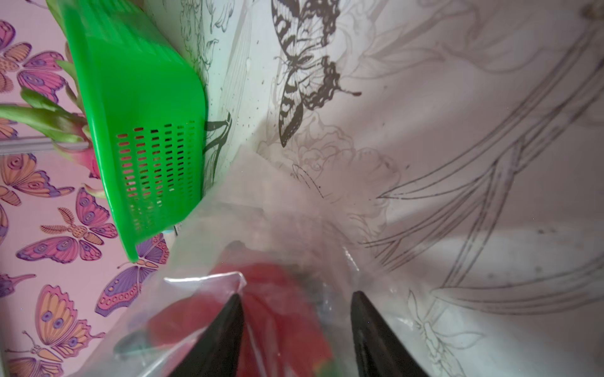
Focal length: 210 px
Question: How far left or right of the fingertips is the green basket at (141, 89), in cm? Reply in plain English.
Answer: Around 13.0 centimetres to the left.

Question: Looking through the wrist camera, do I go up or down to face the green basket at (141, 89) head-on? Reply in plain English.
Answer: The gripper should go up.

Question: How far does the arm still need to advance before the fingertips are even with the green basket at (141, 89), in cm? Reply in plain English.
Answer: 12.6 centimetres along the approach axis.

